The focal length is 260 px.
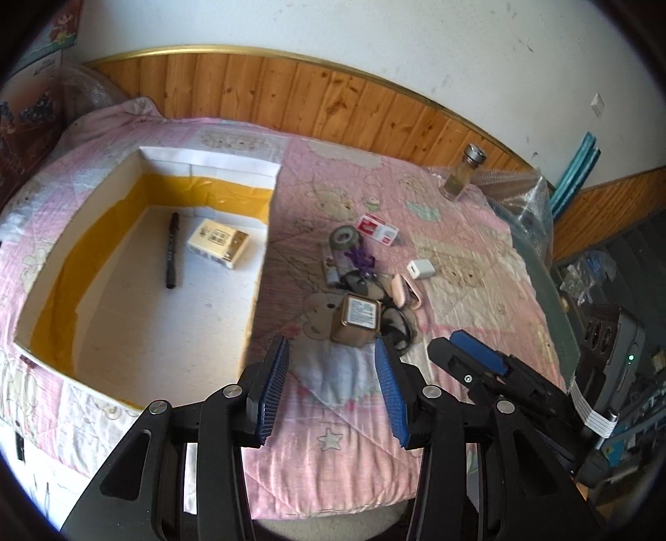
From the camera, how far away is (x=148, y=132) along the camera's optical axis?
47.7 centimetres

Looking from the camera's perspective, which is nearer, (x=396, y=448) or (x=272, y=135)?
(x=396, y=448)

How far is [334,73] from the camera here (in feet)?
1.667

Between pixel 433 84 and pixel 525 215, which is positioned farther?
pixel 525 215

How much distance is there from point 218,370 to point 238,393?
0.210 m

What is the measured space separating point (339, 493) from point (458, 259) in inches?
19.40

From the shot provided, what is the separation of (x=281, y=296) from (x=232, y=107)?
0.575 metres

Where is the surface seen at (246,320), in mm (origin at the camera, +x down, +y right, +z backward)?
(54, -101, -298)

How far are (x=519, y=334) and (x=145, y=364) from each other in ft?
2.173

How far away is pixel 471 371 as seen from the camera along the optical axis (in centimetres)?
13.9

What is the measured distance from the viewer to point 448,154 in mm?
714

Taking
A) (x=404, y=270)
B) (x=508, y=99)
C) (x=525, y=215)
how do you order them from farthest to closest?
(x=525, y=215) > (x=508, y=99) > (x=404, y=270)

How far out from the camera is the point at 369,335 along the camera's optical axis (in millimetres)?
297

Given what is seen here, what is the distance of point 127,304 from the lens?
25.2 cm

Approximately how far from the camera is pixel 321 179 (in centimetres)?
53.0

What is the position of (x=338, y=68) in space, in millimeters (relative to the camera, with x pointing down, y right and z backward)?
(-529, 23, -497)

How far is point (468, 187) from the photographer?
789 millimetres

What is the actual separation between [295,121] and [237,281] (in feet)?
1.722

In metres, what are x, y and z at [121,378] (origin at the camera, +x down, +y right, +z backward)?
(0.115, -0.234, -0.201)

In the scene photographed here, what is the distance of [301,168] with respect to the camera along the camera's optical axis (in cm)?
53.6

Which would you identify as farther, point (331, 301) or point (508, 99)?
point (508, 99)

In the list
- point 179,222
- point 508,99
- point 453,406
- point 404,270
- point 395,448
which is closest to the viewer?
point 453,406

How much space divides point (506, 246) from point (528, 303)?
19.9cm
